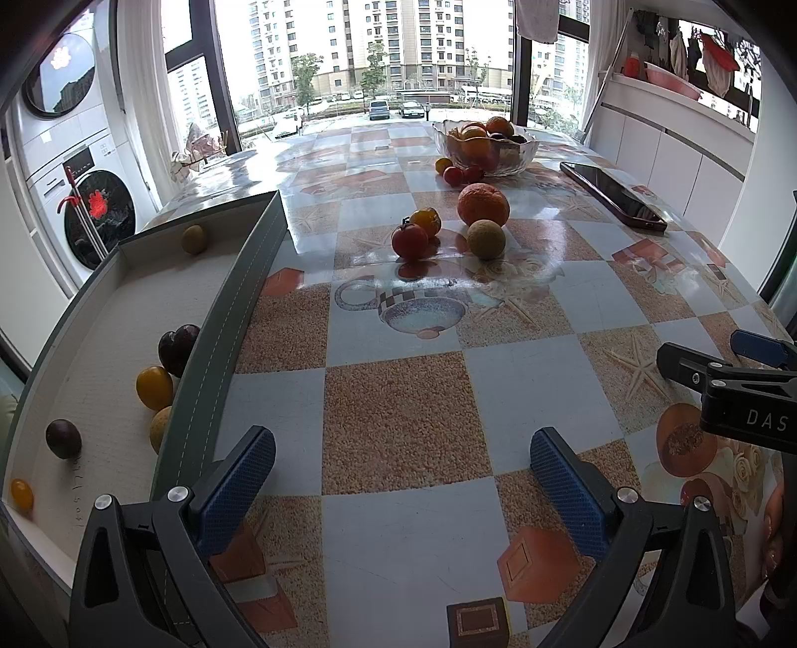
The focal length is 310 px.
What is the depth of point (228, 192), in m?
0.332
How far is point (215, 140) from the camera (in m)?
1.139
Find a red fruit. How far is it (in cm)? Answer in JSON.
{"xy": [411, 242], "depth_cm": 18.2}
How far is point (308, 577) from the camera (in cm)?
8.1
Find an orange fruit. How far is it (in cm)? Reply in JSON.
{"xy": [479, 201], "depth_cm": 19.2}
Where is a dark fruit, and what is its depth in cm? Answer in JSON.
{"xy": [175, 347], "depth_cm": 12.6}
